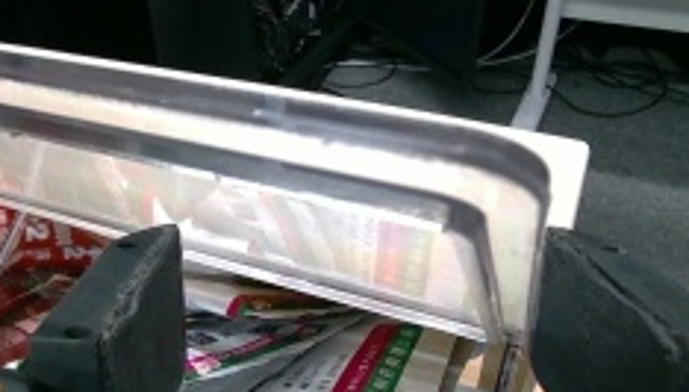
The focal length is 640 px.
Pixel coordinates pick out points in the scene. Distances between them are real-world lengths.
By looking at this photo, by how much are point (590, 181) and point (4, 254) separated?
1600mm

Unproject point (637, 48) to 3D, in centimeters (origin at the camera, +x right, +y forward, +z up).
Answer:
(90.4, 207.6, 45.2)

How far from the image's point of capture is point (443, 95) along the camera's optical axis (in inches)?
76.69

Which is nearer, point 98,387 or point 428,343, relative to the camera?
point 98,387

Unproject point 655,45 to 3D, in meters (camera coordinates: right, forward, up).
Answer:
(0.947, 2.055, 0.455)

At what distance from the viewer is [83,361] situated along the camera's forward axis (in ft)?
0.214

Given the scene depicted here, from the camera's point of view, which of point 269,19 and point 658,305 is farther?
point 269,19

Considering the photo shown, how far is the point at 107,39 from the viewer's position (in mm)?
1460

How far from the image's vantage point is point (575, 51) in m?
2.097

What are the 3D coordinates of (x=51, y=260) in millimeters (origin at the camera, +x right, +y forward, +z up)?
(-99, 208, -22)

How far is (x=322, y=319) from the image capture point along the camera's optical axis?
171 millimetres

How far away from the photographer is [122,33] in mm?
1479

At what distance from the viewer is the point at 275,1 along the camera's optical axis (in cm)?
180.2

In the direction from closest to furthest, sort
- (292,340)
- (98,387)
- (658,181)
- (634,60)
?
(98,387) → (292,340) → (658,181) → (634,60)

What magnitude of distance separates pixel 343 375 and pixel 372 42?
2.149m

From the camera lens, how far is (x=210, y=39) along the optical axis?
1.386 metres

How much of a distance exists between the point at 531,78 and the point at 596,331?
202.7cm

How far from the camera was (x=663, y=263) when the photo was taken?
138.7 centimetres

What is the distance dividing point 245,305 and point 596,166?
1.646 metres

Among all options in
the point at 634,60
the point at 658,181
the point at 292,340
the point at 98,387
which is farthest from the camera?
the point at 634,60

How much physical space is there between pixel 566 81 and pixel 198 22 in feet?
3.801

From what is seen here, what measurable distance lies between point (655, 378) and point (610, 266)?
1.8 centimetres

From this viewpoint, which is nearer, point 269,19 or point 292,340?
point 292,340
